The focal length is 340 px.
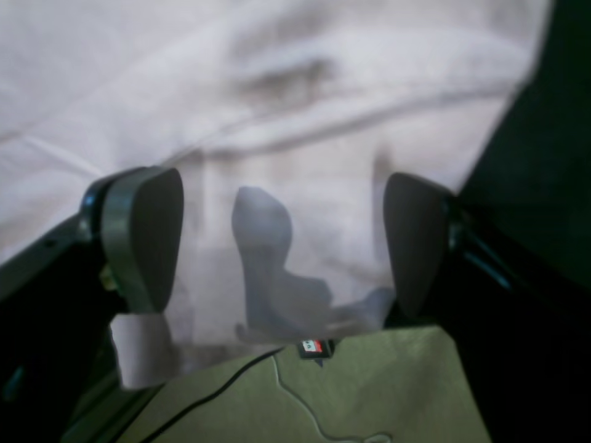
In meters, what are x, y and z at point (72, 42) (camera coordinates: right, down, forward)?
(-0.117, -0.094, 0.169)

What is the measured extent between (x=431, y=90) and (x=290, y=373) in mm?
993

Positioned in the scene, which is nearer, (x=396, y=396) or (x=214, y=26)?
(x=214, y=26)

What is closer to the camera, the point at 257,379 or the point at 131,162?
the point at 131,162

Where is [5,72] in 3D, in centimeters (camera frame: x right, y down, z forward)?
(-17.0, -8.8, 18.8)

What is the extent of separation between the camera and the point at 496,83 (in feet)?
0.40

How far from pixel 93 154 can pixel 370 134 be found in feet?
0.49

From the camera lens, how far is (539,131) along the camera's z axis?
12.3 centimetres

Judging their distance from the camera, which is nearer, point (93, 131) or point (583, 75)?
point (583, 75)

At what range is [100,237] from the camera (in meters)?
0.07

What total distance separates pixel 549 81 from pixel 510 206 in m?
0.04

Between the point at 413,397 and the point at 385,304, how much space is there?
3.001 feet

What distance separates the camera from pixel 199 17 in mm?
146

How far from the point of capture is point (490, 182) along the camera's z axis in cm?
13.1

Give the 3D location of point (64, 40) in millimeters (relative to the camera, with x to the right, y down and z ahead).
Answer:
(-122, -95, 170)

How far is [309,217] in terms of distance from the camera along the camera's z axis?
0.499 ft

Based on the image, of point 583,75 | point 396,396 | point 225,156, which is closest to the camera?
point 583,75

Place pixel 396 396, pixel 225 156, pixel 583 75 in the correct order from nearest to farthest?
pixel 583 75 → pixel 225 156 → pixel 396 396

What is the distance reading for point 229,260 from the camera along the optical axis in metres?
0.17

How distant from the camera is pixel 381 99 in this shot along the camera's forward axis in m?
0.13

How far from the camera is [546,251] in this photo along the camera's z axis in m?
0.13

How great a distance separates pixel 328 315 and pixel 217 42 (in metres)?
0.13

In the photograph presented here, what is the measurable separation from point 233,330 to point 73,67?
163 millimetres
